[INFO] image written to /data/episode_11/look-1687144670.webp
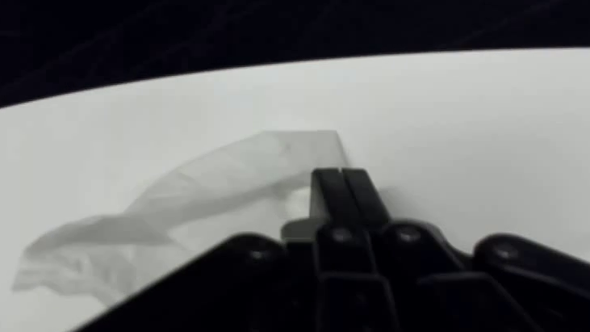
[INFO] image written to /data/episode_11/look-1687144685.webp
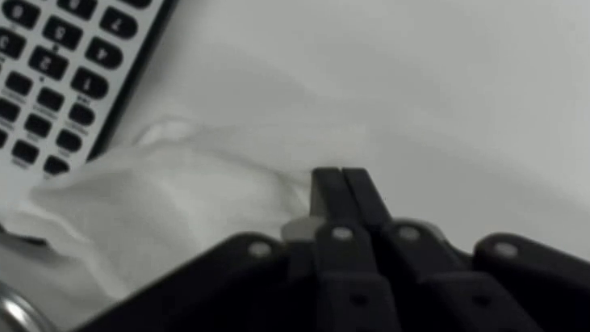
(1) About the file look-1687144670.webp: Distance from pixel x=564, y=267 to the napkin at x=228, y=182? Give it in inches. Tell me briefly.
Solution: 4.3 in or so.
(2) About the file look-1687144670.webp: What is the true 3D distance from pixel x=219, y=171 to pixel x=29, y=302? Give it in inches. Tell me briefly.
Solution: About 3.8 in apart.
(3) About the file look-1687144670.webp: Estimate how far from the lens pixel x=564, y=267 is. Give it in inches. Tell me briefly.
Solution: About 4.8 in.
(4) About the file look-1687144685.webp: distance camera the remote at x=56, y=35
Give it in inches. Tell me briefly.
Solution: It's 6.5 in away.
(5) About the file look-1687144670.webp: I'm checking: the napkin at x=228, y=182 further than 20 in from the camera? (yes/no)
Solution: No.
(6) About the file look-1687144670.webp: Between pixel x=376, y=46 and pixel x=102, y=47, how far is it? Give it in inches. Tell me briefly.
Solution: My estimate is 21.6 in.
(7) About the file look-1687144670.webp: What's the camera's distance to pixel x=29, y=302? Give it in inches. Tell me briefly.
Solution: Estimated at 8.9 in.
